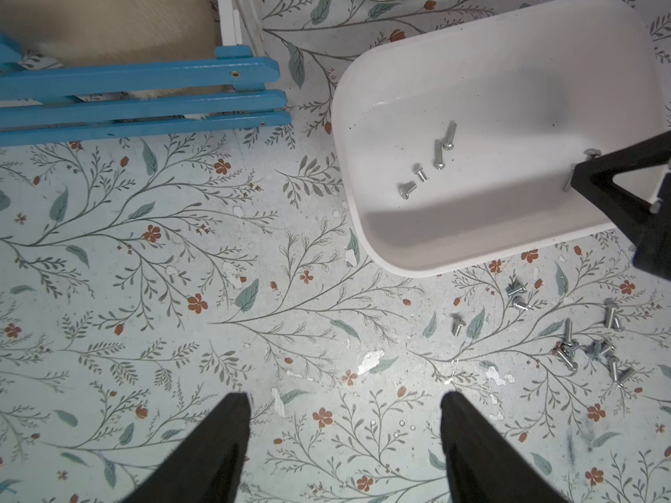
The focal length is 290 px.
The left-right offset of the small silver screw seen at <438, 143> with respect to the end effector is 82mm right.
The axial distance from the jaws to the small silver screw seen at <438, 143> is 218mm.
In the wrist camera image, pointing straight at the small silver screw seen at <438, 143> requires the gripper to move up.
